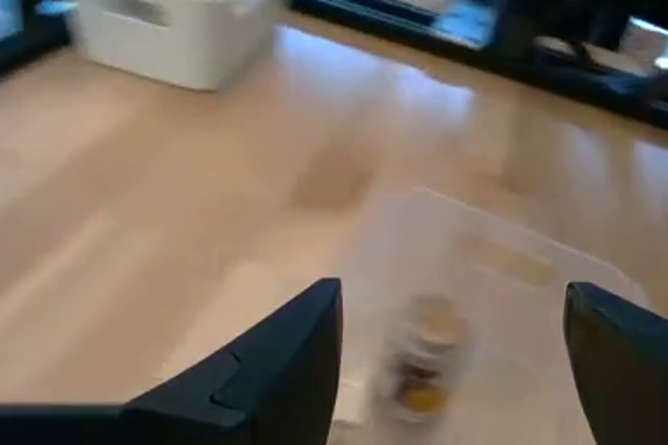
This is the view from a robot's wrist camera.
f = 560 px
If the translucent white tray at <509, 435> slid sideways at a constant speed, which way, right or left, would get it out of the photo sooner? right
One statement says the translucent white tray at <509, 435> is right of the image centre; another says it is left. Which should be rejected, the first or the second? the second
